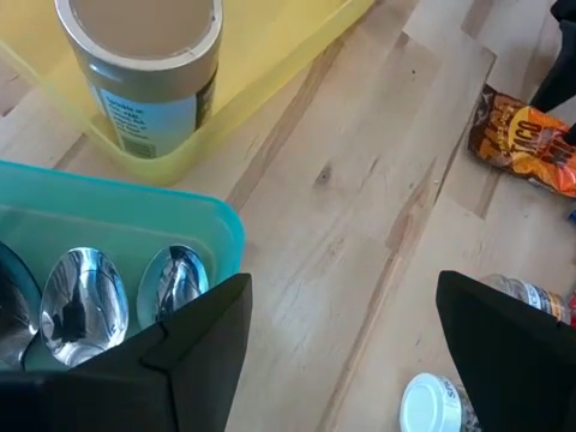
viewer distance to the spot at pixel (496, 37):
34.9 cm
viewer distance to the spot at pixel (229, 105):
24.7 cm
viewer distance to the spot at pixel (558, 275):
30.1 cm
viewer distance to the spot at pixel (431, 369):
25.7 cm
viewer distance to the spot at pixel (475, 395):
8.4 cm
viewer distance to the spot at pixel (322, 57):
29.7 cm
